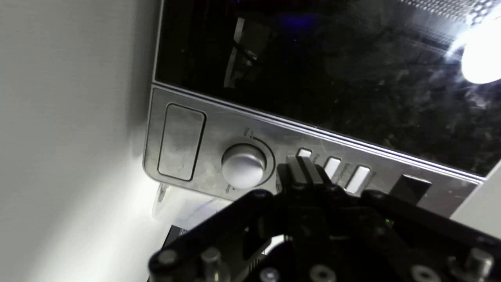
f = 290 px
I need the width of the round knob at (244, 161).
Approximately 3 cm.

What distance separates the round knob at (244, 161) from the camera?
Approximately 20 cm.

